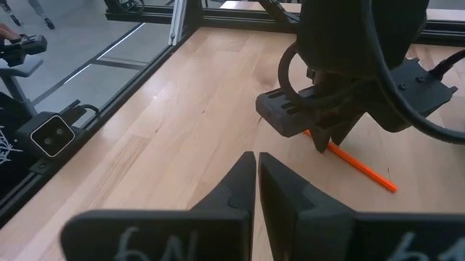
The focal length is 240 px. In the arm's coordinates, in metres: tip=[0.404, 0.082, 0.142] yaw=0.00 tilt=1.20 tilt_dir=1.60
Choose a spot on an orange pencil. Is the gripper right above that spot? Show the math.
Orange pencil: at (389, 185)
Where the gripper would land: below the picture
Error right in the picture ≈ 0.150 m
Error up in the picture ≈ 0.081 m
Picture right, in the arm's axes = (cos(yaw), sin(yaw)) = (cos(0.00), sin(0.00)) = (1.000, 0.000)
Picture up, in the arm's axes = (-sin(yaw), cos(yaw)) = (0.000, 1.000)
Move = error right * picture right + error up * picture up = 0.150 * (1.000, 0.000) + 0.081 * (0.000, 1.000) = (0.150, 0.081) m
Goal = tip + move = (0.404, 0.082) + (0.150, 0.081) = (0.554, 0.163) m
Distance to move = sqrt(0.150^2 + 0.081^2) = 0.170 m
Lined up (within 0.02 m)? 0.170 >= 0.02, so no
